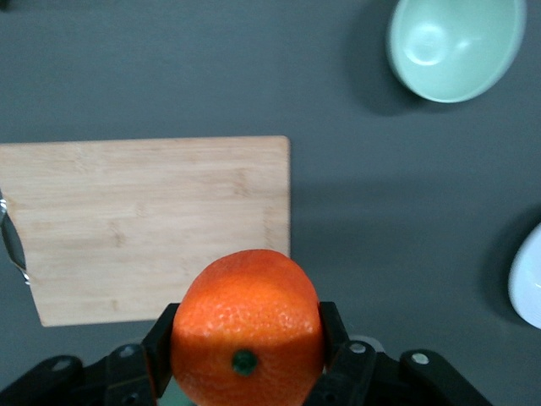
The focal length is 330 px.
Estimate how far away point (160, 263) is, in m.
0.418
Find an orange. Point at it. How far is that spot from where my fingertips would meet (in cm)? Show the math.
Where the fingertips would meet: at (252, 330), depth ≈ 16.4 cm
Orange: at (248, 326), depth ≈ 11.9 cm
Forward = object depth − fingertip depth = 11.9 − 16.4 = -4.5 cm
Right of the fingertips ≈ 0.1 cm
Down from the fingertips ≈ -1.9 cm
Distance = √(forward² + right² + down²) = √((-4.5)² + 0.1² + (-1.9)²) = 4.9 cm
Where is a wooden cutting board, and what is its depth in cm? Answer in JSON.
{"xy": [144, 223], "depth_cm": 39.9}
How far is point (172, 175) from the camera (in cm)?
38.3
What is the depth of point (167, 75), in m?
0.361
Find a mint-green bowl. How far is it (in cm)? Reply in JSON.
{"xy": [453, 47], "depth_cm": 37.2}
